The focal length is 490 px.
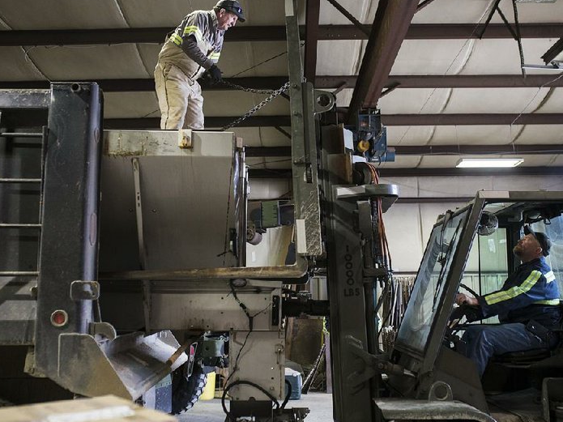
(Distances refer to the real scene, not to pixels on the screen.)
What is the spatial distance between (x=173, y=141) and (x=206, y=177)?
335 mm

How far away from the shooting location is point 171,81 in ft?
15.5

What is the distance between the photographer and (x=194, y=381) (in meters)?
6.14

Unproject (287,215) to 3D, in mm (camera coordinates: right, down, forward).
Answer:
(56, 47, 4766)

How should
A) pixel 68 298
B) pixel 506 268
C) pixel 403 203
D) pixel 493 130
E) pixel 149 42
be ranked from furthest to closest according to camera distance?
pixel 403 203 → pixel 493 130 → pixel 149 42 → pixel 506 268 → pixel 68 298

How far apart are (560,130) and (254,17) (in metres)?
8.01

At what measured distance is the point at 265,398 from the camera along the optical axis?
11.4 feet

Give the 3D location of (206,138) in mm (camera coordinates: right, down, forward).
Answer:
(-513, -497, 3337)

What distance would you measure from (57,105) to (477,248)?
161 inches

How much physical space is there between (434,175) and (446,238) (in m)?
9.78

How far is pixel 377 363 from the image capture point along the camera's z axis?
3510 millimetres

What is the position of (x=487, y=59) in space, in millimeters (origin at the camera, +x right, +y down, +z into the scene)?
(3516, -2588, 8271)

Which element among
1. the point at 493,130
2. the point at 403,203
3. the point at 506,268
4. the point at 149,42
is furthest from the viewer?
the point at 403,203

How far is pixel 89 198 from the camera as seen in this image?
2.86 meters

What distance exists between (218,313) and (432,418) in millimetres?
1616

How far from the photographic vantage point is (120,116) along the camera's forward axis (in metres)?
9.96

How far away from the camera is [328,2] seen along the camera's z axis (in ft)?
22.4

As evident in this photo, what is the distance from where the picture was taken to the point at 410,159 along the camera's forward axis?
12956 mm

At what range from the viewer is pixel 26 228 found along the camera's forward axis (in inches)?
111

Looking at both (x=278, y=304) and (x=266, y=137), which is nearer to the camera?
(x=278, y=304)

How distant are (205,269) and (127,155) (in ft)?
3.01

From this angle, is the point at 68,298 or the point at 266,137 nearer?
the point at 68,298

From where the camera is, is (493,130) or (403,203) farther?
(403,203)
